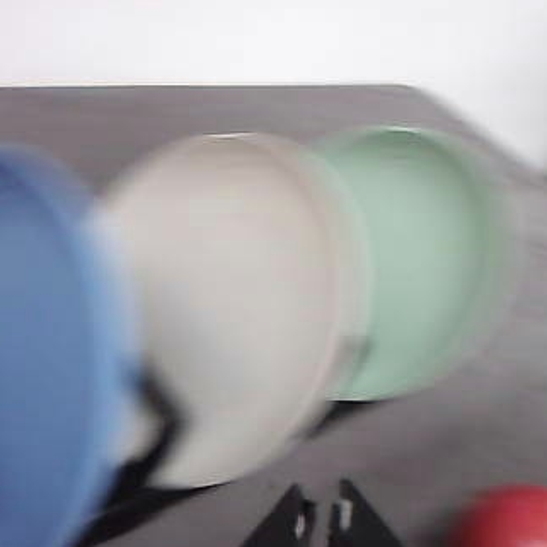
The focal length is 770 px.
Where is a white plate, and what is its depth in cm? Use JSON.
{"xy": [236, 232], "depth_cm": 47.3}
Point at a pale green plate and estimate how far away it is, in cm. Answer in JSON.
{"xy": [431, 212], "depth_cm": 56.4}
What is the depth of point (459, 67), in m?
1.239
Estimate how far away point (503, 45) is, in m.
1.273
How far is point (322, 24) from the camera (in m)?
0.987
